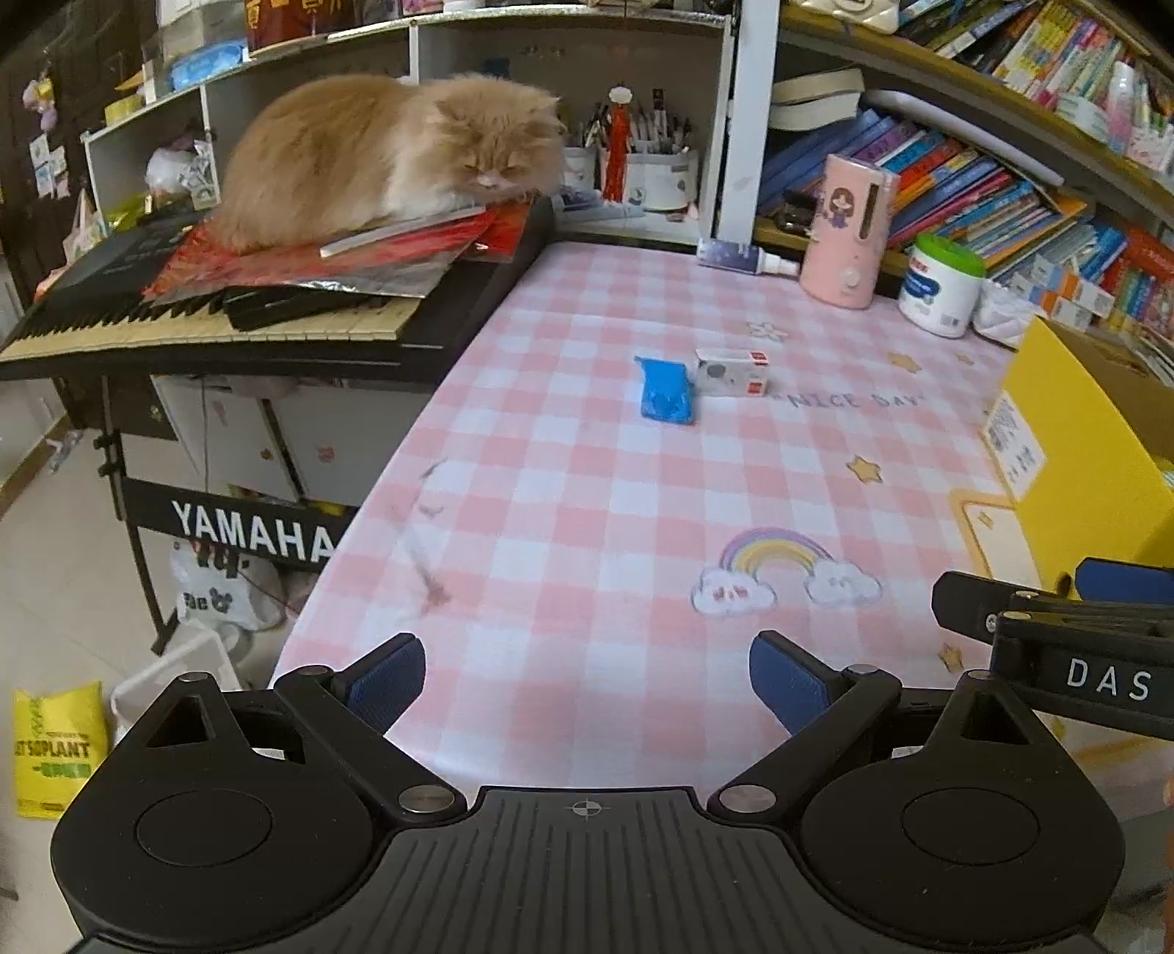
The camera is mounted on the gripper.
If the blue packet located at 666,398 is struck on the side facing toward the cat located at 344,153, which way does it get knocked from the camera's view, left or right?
Right
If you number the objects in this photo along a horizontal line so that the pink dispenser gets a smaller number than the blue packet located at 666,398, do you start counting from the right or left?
Right
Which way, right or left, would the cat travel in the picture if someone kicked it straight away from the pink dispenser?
Left
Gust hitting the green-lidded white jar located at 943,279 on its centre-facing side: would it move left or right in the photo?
Right
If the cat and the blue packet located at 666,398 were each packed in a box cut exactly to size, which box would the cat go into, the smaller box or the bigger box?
The bigger box
